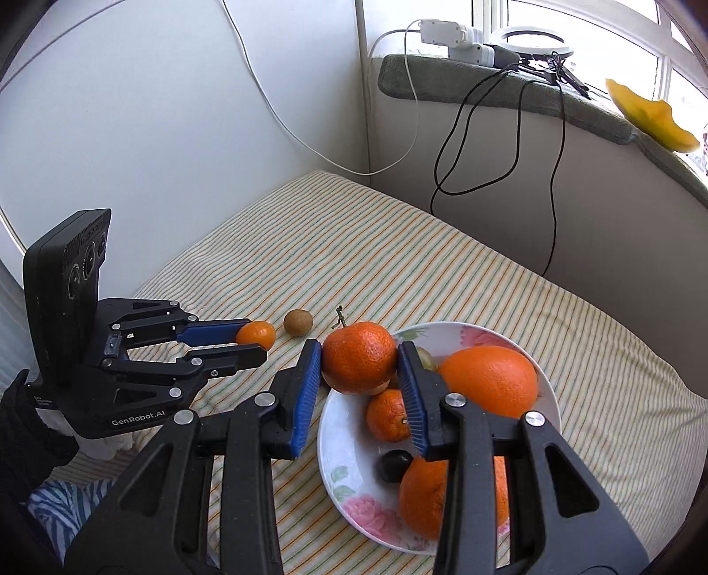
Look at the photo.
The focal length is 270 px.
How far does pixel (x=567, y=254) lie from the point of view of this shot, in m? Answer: 0.346 metres.
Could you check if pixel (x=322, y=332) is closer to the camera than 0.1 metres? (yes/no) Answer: No.
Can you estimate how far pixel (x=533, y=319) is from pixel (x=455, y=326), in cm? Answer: 10.5 centimetres.
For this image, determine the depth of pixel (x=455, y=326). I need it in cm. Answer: 20.6 centimetres.
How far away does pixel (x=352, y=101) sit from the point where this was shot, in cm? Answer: 44.1 centimetres.
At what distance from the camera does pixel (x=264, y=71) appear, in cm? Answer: 29.3 centimetres.
